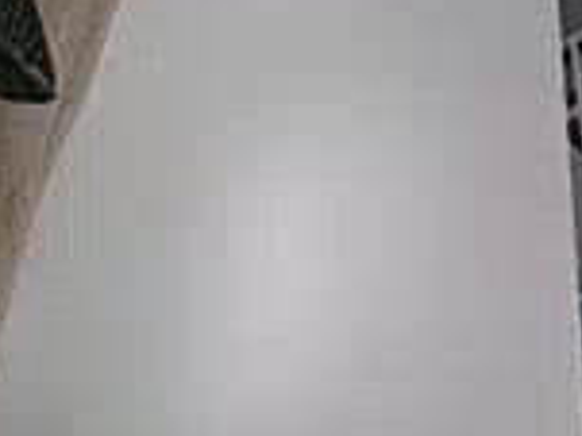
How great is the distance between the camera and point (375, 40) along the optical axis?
509mm

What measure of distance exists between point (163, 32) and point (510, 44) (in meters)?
0.352

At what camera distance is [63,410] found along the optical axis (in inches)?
11.24

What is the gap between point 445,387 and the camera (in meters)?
0.436

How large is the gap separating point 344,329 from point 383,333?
28 millimetres

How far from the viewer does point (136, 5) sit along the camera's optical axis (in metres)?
0.381

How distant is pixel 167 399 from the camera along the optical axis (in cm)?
31.5

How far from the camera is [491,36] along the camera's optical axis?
2.057ft

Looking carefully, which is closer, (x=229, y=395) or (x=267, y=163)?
(x=229, y=395)

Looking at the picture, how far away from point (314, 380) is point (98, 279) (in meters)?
0.110

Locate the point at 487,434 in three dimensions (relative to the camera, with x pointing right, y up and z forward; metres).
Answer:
(0.109, -0.119, 0.448)

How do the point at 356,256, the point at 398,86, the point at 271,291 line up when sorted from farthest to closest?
1. the point at 398,86
2. the point at 356,256
3. the point at 271,291

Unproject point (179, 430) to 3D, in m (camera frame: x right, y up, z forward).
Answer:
(-0.041, -0.080, 0.313)

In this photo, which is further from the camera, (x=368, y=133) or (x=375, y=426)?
(x=368, y=133)

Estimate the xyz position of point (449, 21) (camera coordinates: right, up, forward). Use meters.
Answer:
(0.111, 0.137, 0.588)

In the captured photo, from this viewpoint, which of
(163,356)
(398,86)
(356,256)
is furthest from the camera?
(398,86)

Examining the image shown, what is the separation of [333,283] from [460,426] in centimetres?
10.9

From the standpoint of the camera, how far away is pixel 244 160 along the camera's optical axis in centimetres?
39.2

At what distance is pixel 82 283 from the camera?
310mm

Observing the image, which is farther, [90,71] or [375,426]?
[375,426]

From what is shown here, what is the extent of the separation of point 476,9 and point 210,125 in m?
0.317

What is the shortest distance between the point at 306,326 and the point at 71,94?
0.140 metres

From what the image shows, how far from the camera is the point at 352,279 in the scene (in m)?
0.416
